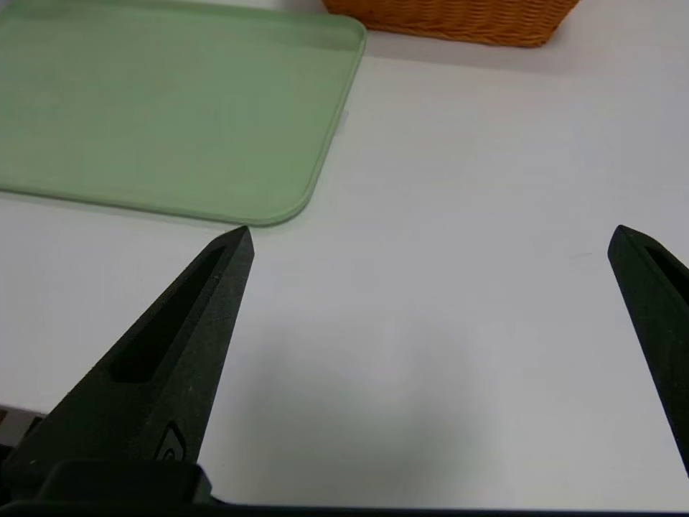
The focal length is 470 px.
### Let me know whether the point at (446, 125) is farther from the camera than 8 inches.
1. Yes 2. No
1. Yes

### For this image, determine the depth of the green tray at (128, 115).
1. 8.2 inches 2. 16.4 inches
2. 16.4 inches

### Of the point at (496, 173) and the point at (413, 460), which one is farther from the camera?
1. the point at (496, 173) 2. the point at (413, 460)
1. the point at (496, 173)

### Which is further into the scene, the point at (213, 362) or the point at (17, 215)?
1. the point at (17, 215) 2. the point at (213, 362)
1. the point at (17, 215)

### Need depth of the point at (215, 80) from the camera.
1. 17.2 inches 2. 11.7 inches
1. 17.2 inches

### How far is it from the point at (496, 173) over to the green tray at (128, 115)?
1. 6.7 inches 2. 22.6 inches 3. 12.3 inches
3. 12.3 inches

